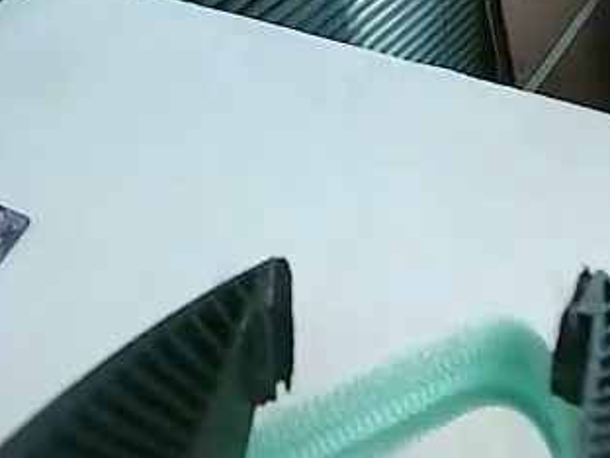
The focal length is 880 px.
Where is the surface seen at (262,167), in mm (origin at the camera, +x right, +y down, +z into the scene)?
(-24, -35, 507)

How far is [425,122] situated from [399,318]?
144 mm

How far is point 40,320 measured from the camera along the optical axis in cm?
45.0

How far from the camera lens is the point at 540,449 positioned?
36.0cm

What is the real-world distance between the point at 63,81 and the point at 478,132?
11.23 inches

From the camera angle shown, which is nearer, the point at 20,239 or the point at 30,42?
the point at 20,239

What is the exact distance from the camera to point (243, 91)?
561mm

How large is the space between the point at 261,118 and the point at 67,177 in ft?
0.392

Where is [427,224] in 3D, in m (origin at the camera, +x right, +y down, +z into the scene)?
(0.063, -0.002, 0.456)

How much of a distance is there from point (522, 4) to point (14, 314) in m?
1.002

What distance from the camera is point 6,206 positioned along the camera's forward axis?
51.5 centimetres

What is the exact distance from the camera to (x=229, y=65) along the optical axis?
0.582 m

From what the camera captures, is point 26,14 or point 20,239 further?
point 26,14

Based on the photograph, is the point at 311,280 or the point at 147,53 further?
the point at 147,53

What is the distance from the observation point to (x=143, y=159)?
0.527m

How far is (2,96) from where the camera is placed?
0.597m

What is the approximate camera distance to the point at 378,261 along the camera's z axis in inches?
17.45

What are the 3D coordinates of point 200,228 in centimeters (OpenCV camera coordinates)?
(-5.6, -0.1, 47.8)

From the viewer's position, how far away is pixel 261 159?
0.511 metres

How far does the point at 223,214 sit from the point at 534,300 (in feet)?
0.566

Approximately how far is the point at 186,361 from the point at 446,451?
0.919ft
